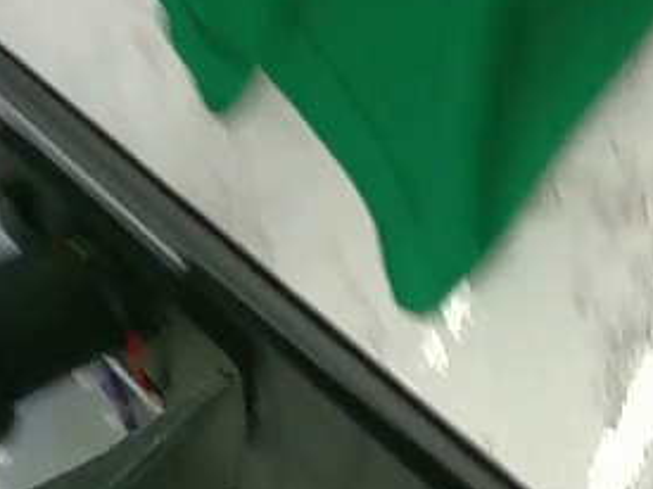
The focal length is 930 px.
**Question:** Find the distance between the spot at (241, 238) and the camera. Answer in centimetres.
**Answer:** 35.8 centimetres

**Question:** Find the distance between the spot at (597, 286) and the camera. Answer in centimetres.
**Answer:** 23.0 centimetres

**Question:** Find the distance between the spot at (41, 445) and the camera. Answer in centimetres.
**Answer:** 62.9 centimetres

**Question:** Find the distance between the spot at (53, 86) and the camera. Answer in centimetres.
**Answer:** 44.5 centimetres

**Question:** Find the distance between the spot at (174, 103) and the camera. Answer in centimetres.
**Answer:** 35.8 centimetres

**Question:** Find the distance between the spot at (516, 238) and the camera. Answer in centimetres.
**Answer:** 24.6 centimetres

